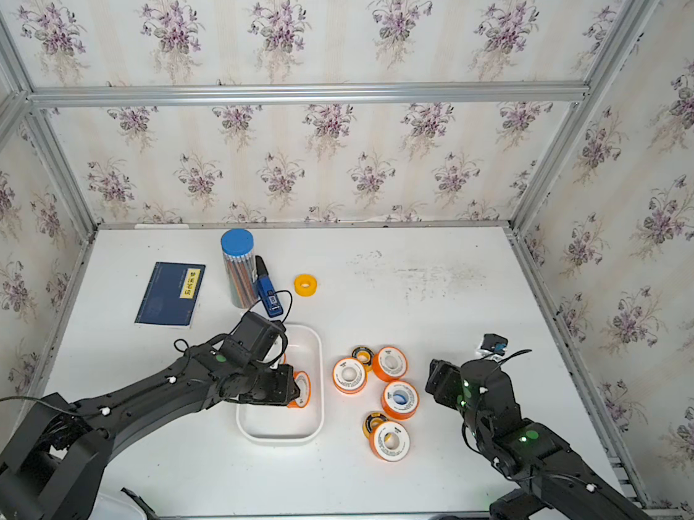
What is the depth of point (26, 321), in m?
0.991
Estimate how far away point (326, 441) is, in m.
0.863
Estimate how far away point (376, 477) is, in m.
0.826
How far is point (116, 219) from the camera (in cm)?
125.8
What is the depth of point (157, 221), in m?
1.260
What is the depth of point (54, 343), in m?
1.055
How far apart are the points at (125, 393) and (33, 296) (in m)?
0.642
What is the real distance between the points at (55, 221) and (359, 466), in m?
0.906
